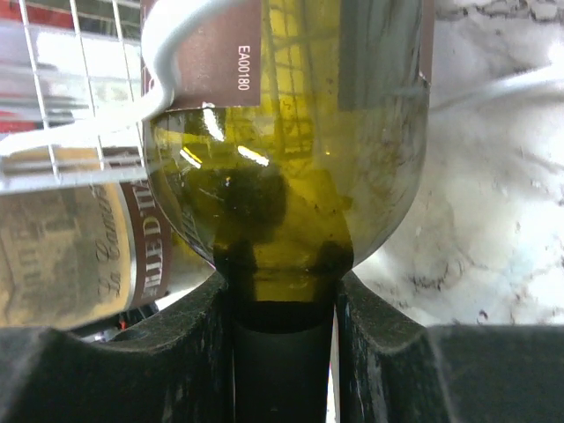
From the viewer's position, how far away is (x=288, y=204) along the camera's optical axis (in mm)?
86

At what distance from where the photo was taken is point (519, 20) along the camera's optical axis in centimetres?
11.9

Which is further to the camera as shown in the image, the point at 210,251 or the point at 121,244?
the point at 121,244

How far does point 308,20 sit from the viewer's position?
7.7cm

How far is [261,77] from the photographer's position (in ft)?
0.260

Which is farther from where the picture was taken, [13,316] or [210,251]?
[13,316]

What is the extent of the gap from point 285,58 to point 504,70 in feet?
0.289

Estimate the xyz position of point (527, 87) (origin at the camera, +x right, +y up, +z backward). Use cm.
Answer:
(8.0, 4.0, -11.9)

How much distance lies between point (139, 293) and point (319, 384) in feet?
0.281

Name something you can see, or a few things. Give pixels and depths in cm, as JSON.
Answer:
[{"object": "green wine bottle", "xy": [280, 176], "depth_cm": 8.4}, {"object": "cream label", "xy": [33, 256], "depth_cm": 12.6}]

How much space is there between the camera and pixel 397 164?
91 millimetres

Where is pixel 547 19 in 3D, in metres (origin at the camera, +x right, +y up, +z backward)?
(0.082, 0.059, -0.113)

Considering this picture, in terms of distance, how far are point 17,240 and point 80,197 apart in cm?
2.3

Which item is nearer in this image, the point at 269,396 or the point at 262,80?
the point at 262,80

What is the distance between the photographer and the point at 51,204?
130 millimetres

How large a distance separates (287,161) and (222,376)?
2.27 inches

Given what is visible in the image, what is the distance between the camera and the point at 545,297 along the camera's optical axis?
0.406 ft

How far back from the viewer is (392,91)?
0.085 metres
